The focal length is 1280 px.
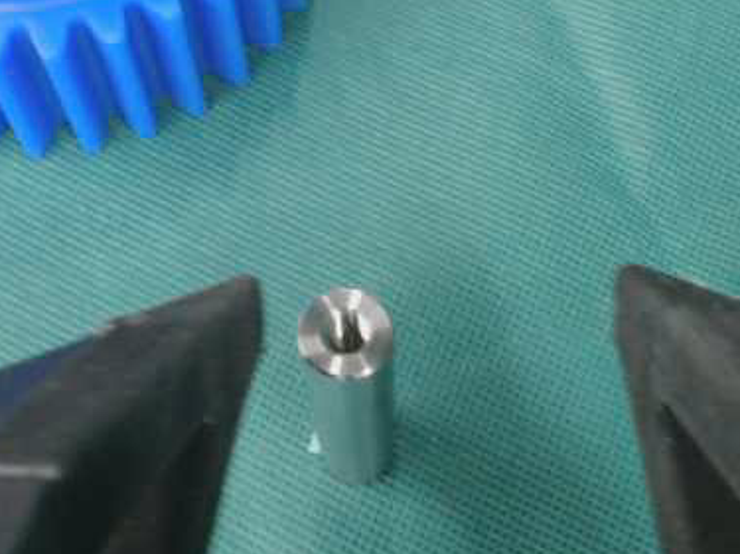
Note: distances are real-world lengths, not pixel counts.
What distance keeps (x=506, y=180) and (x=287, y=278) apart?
40mm

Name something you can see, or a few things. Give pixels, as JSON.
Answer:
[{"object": "upright shaft", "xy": [348, 383]}]

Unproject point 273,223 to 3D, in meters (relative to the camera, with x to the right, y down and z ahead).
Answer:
(-0.016, -0.009, 0.211)

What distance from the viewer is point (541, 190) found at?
0.212 m

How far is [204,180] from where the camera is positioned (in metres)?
0.216

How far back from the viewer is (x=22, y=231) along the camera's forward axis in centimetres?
21.3

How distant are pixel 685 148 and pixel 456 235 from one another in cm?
4.3

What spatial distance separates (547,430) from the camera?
194 millimetres

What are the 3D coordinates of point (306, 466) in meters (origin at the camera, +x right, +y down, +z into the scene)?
(-0.009, 0.028, 0.194)

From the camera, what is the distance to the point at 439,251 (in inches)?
8.18

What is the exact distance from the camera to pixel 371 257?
20.8cm

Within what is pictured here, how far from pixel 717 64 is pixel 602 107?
0.023 m

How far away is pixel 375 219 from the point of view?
0.692ft

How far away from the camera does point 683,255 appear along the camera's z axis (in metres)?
0.205
